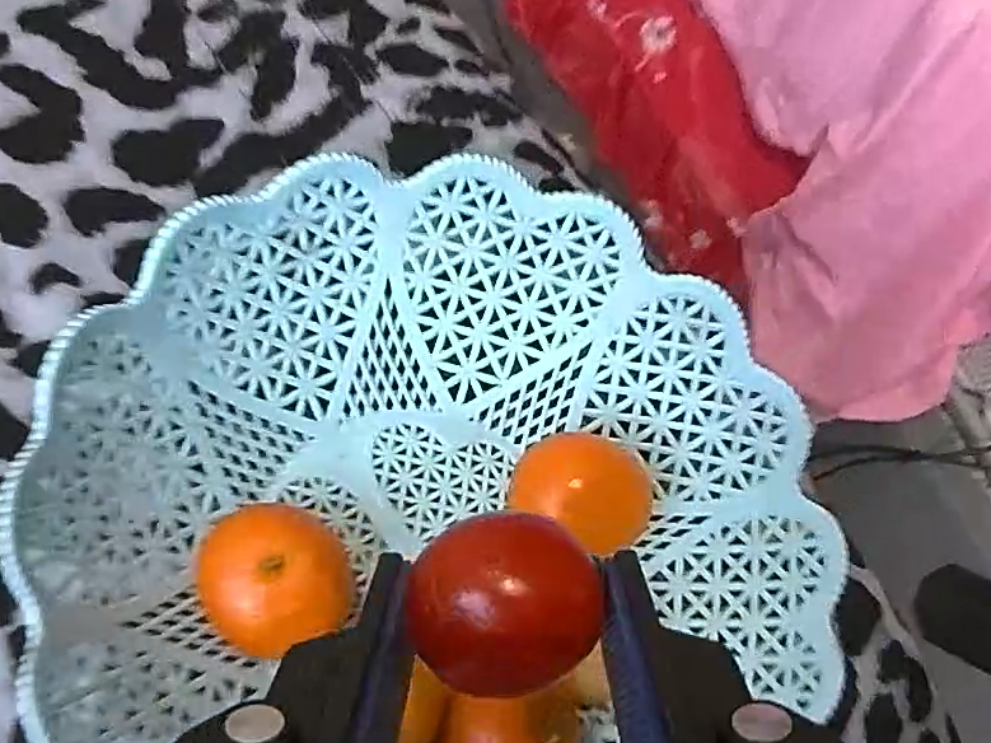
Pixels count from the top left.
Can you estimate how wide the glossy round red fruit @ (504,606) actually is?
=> I'd put it at 3 cm.
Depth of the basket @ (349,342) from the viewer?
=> About 23 cm.
